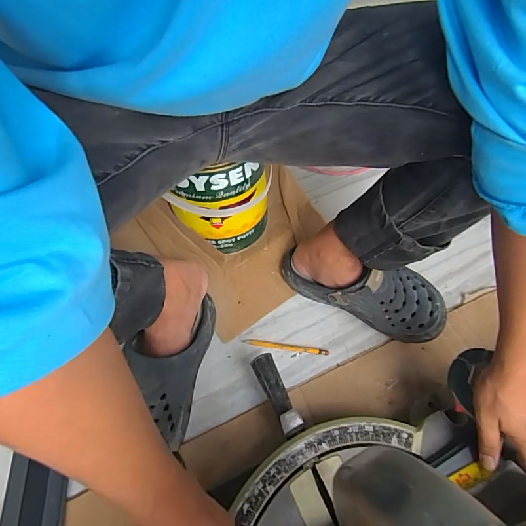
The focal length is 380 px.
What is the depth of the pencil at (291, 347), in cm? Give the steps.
Edges: (242, 341), (329, 354)
Actual span across the view: about 13.6 cm
Span in the image = sqrt((329 - 242)^2 + (354 - 341)^2) = 88 px
Depth = focal length * actual span / span in the image = 380 * 13.6 / 88 = 58.7 cm
